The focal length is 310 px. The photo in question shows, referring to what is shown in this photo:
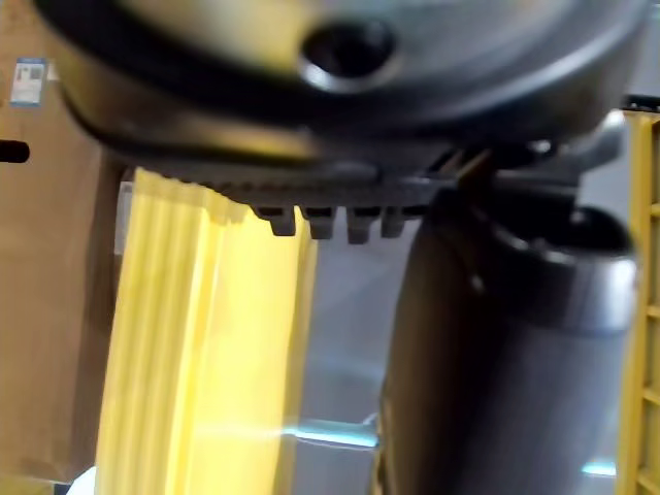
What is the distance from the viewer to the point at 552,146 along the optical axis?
0.051 meters

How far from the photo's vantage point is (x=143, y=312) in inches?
6.24

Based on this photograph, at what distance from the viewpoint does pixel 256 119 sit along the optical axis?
0.048 m

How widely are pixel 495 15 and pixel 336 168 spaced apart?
3.2cm

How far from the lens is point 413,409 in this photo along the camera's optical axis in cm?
6.4

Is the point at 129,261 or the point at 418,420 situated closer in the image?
the point at 418,420

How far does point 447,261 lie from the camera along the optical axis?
55 millimetres

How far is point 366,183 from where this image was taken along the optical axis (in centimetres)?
6.4

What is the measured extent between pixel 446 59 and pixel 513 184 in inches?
0.87

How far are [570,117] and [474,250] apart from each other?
0.083ft

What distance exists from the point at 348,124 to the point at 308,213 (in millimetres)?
71

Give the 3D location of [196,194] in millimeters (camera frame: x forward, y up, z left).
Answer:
(152, 34, 73)

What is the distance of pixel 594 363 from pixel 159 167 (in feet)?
0.262

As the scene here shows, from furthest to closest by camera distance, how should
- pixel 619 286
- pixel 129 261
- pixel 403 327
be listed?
pixel 129 261
pixel 403 327
pixel 619 286

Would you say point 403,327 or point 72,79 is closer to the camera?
point 72,79

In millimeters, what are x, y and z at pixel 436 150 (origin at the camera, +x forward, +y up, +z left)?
(51, 19, -16)

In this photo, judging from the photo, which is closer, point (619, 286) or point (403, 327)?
point (619, 286)

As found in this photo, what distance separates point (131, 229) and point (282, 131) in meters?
0.144

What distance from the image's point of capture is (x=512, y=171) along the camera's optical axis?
0.051 meters

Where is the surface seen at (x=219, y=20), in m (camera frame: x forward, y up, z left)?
(0.042, 0.033, 0.017)

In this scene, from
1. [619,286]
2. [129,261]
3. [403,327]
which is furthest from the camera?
[129,261]

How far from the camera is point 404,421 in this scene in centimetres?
6.6

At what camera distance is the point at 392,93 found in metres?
0.046
